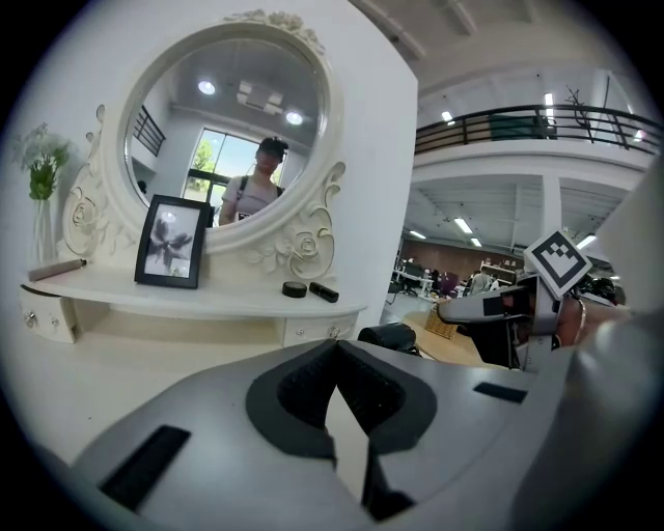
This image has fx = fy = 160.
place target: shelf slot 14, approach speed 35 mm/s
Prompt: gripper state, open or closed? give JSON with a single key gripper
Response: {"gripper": "open"}

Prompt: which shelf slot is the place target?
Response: slot 14

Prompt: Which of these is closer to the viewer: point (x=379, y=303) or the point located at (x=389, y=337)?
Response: point located at (x=389, y=337)

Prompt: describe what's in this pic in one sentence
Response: A fisheye view over a gripper shows a white vanity with an ornate oval mirror reflecting a person in a cap, a black-framed flower picture and a vase of flowers, with a large open workspace and a railed upper level behind.

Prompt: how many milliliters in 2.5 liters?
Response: 2.5 liters is 2500 milliliters.

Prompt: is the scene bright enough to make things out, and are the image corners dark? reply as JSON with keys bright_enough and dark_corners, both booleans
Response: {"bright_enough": true, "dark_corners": true}

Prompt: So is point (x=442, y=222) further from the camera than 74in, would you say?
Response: yes

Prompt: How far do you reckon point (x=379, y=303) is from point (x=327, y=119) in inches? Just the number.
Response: 25.5

